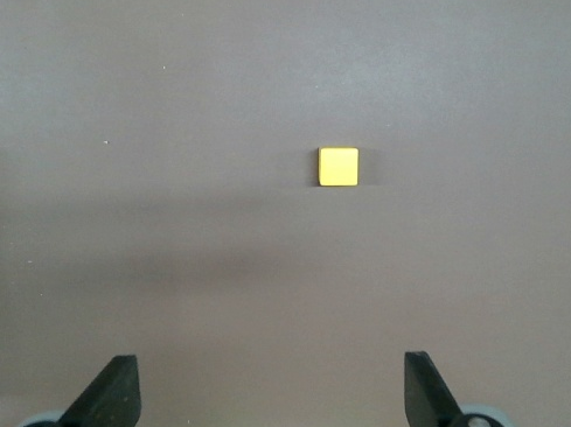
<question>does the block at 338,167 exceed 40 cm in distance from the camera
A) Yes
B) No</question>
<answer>A</answer>
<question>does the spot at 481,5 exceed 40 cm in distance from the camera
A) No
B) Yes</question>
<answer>B</answer>
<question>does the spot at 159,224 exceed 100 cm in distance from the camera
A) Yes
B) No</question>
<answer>B</answer>
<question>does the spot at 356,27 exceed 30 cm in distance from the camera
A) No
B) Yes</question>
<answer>B</answer>
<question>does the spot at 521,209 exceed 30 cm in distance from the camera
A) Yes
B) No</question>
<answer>A</answer>
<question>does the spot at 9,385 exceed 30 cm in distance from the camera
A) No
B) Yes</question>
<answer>B</answer>
